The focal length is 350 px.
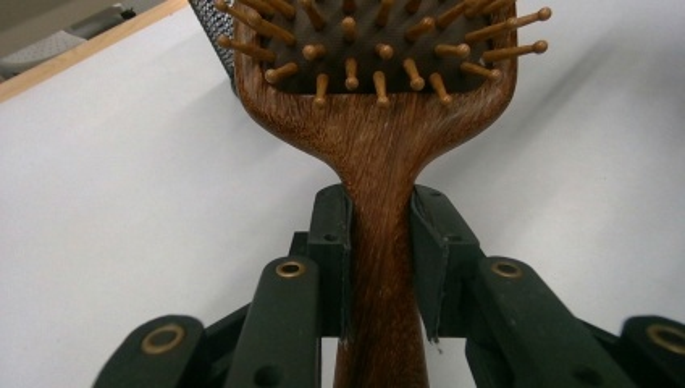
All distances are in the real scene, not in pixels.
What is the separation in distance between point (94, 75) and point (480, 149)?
323 millimetres

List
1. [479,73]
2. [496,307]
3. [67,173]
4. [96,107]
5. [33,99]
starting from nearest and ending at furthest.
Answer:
1. [496,307]
2. [479,73]
3. [67,173]
4. [96,107]
5. [33,99]

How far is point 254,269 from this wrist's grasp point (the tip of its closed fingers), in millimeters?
82

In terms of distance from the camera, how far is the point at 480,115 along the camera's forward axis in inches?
3.58

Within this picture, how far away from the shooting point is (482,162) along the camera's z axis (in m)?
0.186

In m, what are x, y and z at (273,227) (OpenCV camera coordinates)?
(-0.036, 0.017, 0.183)

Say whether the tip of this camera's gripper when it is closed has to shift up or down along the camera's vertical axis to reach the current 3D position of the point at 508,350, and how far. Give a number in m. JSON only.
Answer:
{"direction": "down", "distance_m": 0.017}

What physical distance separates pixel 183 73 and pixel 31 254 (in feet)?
0.539

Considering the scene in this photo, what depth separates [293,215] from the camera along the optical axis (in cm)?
18.5

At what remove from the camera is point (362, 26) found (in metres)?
0.089

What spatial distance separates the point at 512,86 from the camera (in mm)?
92

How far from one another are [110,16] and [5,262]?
2.001m

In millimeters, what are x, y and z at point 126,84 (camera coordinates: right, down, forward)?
(-178, -90, 286)

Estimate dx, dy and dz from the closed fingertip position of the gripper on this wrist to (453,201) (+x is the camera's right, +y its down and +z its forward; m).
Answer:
(0.045, -0.004, 0.062)

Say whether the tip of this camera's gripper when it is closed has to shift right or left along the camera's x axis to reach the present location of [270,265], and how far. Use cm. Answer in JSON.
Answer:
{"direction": "left", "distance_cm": 2.4}

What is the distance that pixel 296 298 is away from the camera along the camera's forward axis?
6.1 cm

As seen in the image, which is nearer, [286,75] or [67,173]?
[286,75]

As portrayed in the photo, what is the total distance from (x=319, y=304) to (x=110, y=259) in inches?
6.82

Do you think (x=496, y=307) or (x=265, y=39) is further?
(x=265, y=39)

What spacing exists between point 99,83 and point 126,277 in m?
0.204

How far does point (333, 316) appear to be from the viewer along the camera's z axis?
76mm

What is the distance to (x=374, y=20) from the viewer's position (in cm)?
8.8

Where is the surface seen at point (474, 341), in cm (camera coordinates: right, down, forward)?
(2.7, 3.1, 7.2)

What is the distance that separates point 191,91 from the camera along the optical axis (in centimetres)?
26.7

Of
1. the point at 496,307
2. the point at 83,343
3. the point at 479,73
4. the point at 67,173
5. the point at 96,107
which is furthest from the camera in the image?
the point at 96,107

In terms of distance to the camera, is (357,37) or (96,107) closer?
(357,37)

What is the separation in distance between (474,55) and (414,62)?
1.6cm
